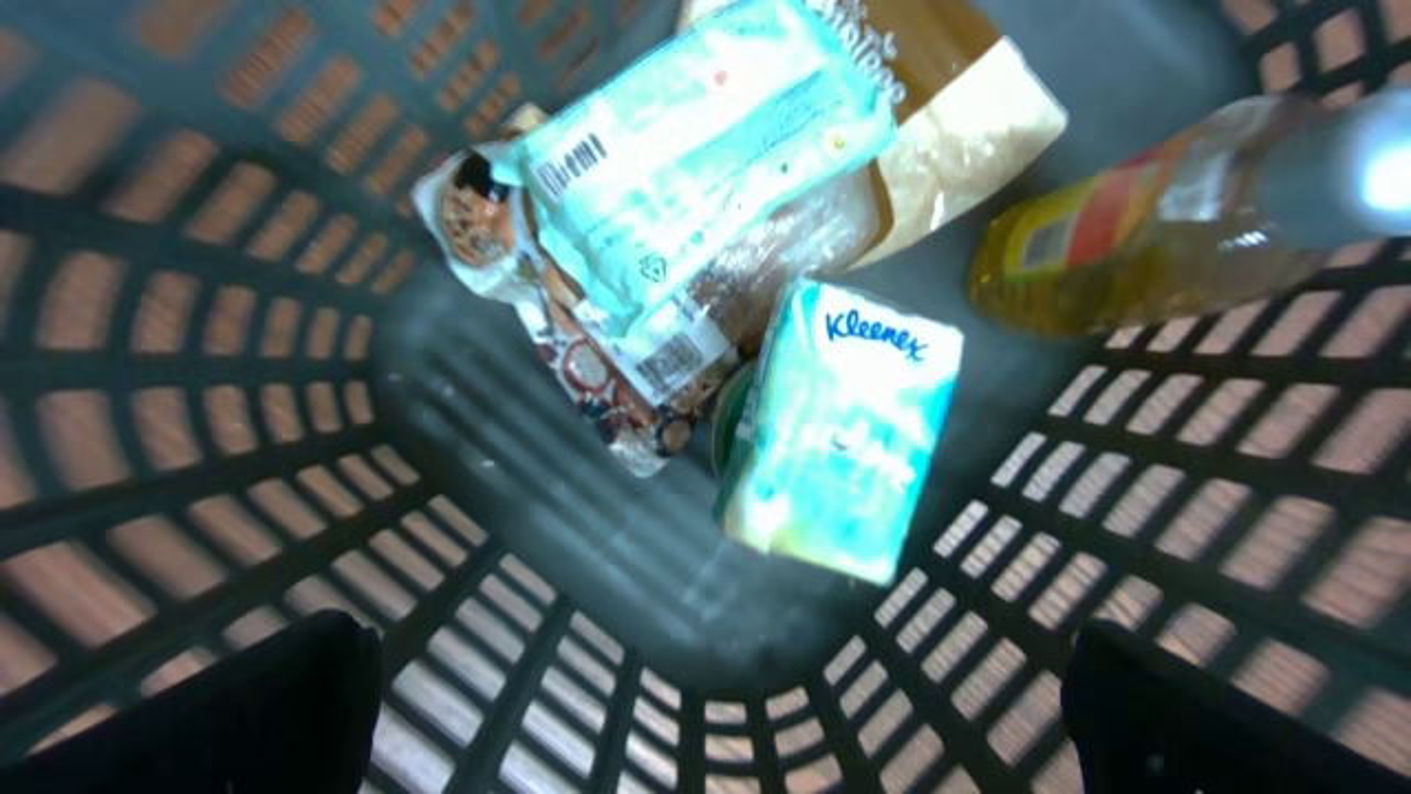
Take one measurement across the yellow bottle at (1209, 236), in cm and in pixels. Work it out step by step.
Real size ≈ 4.7 cm
Edge pixels: (1169, 145), (1239, 302)
Apparent size = √((1239 - 1169)² + (302 - 145)²) = 172 px
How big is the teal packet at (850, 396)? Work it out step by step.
Real size ≈ 7.4 cm
Edge pixels: (797, 557), (882, 302)
Apparent size = √((882 - 797)² + (557 - 302)²) = 269 px
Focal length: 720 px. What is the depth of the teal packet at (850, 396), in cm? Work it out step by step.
Depth = focal length × real size / apparent size = 720 × 7.4 / 269 = 19.8 cm
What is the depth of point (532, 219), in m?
0.260
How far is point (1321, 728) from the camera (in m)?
0.135
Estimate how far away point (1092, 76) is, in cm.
30.9
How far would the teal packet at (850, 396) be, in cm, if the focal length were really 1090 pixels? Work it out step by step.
Depth = focal length × real size / apparent size = 1090 × 7.4 / 269 = 30.0 cm
